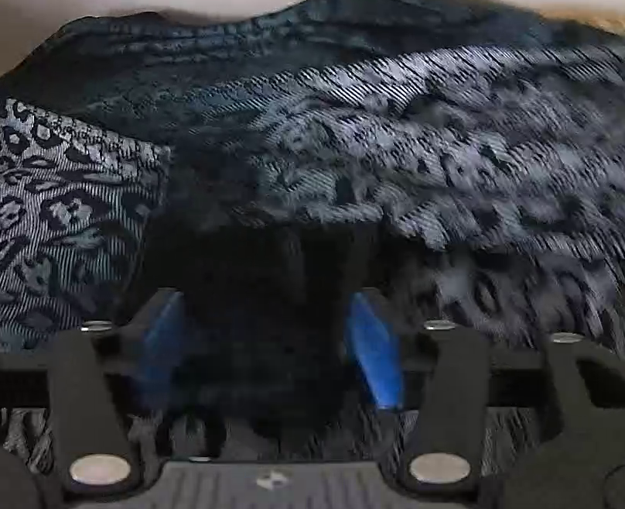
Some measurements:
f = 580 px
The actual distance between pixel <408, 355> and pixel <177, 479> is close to 5.0 centimetres.
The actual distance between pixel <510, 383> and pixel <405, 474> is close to 3.6 centimetres.
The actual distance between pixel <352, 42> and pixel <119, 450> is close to 29.1 centimetres.
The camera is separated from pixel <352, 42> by 31.3 centimetres.
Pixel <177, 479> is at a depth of 6.0 centimetres.
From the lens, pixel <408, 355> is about 9.9 centimetres away.
